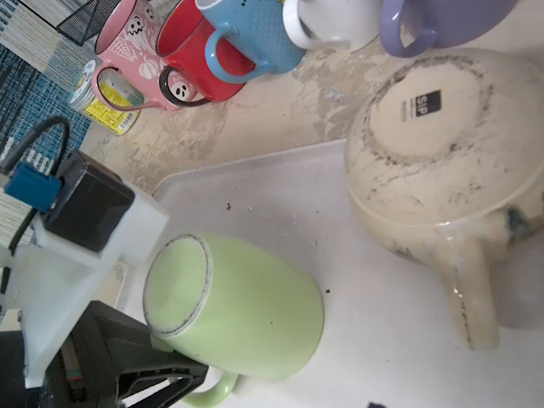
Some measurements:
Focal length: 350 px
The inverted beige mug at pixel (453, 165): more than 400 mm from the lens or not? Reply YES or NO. NO.
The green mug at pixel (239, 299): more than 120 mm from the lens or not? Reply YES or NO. YES.
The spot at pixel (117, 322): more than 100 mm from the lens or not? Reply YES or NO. YES.
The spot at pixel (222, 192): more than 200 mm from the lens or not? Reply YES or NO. YES.
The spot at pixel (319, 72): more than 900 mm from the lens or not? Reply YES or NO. NO.
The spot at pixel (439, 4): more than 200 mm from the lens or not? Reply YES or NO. YES.
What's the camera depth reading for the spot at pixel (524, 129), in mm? 146 mm.
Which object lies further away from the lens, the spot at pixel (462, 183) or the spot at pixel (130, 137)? The spot at pixel (130, 137).
